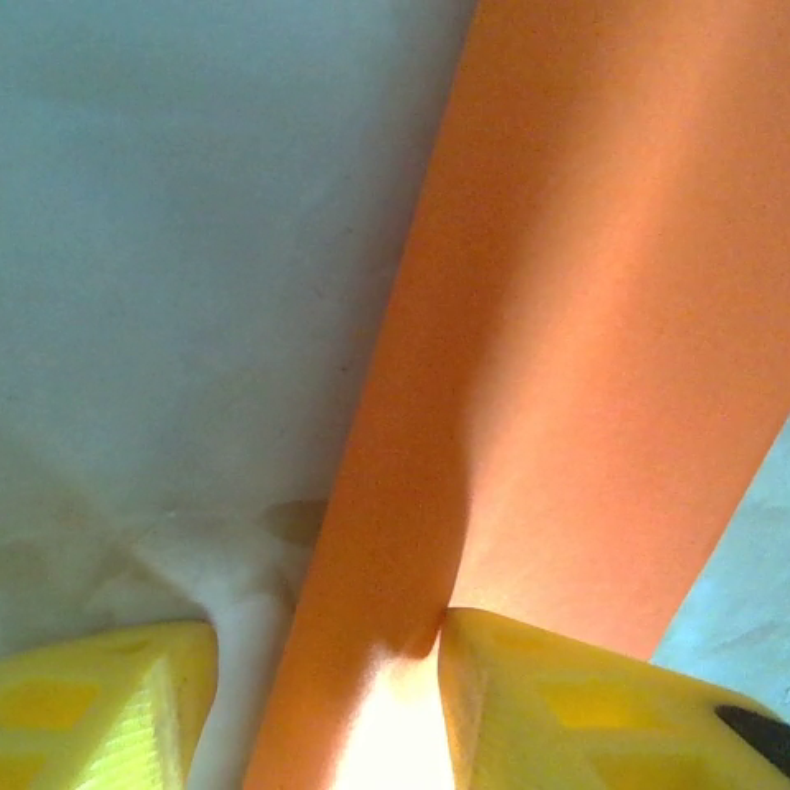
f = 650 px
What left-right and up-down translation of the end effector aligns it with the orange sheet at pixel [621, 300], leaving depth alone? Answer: right: 4.0 cm and up: 4.6 cm
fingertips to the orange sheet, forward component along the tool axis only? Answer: 1.4 cm
